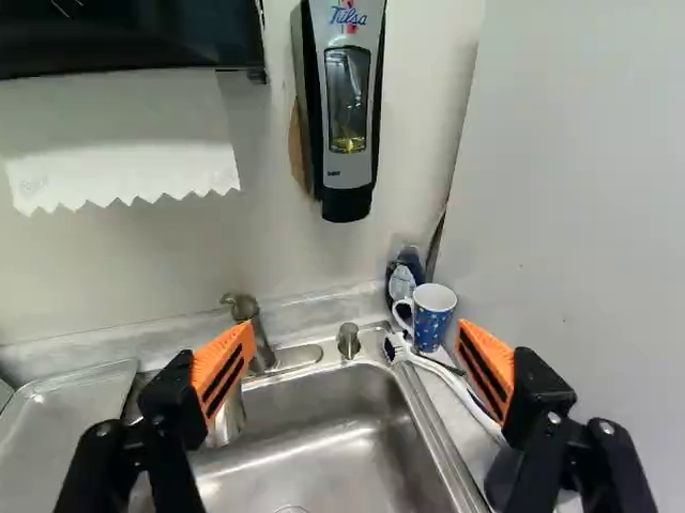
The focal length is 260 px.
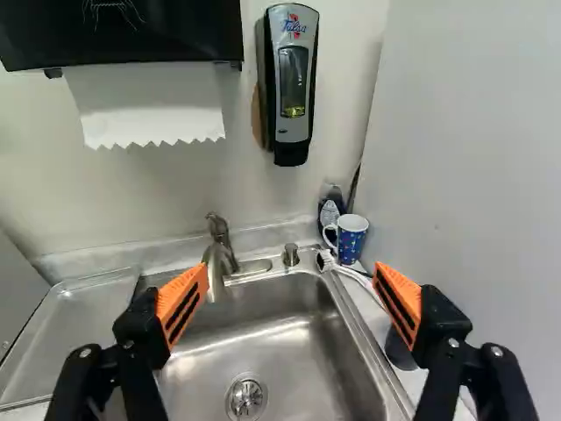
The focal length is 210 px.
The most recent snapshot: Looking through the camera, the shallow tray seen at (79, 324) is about 50 cm away.
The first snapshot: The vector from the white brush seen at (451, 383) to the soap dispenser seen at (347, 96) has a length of 52 cm.
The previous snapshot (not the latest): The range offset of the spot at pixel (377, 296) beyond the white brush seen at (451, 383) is 15 cm.
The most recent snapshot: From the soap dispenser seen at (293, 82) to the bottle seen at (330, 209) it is 35 cm.
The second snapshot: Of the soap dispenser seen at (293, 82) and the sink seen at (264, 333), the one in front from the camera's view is the soap dispenser.
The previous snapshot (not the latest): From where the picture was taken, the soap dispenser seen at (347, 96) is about 34 cm away.
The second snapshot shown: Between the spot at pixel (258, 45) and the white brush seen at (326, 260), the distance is 54 cm.
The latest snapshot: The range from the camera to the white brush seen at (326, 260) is 61 cm.
